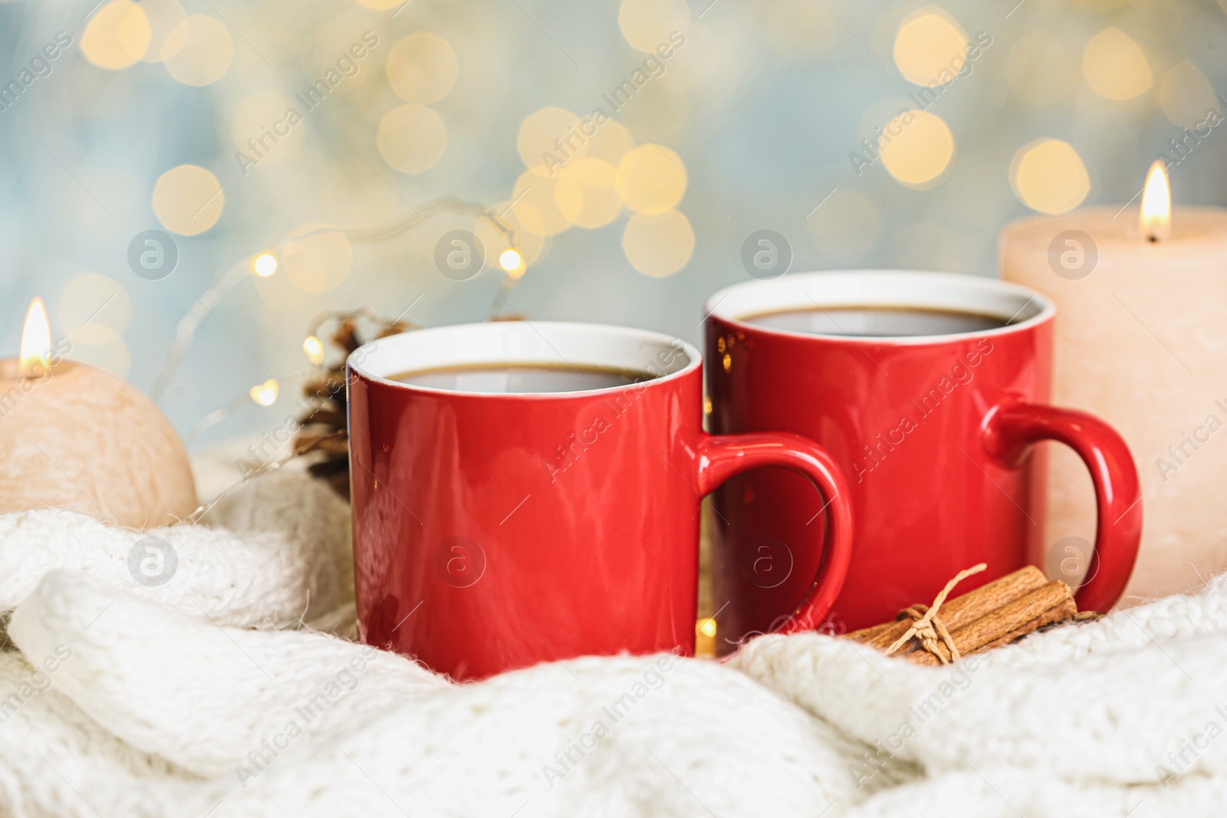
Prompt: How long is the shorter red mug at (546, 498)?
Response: 11.5 cm

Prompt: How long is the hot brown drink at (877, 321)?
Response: 7.5 cm

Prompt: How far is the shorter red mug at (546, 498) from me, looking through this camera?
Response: 42.8 cm

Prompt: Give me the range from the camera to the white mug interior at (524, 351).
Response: 48.6 cm

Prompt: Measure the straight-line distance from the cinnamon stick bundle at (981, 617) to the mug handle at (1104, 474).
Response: 4.6 cm

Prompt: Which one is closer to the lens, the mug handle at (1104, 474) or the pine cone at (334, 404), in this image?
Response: the mug handle

